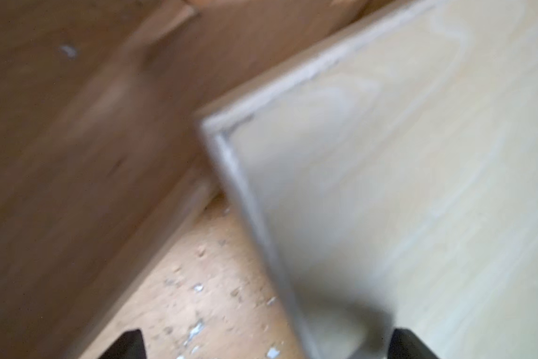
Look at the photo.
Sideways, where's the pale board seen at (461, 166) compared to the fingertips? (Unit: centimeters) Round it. 6 cm right
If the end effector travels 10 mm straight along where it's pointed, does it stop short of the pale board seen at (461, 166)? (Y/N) Y
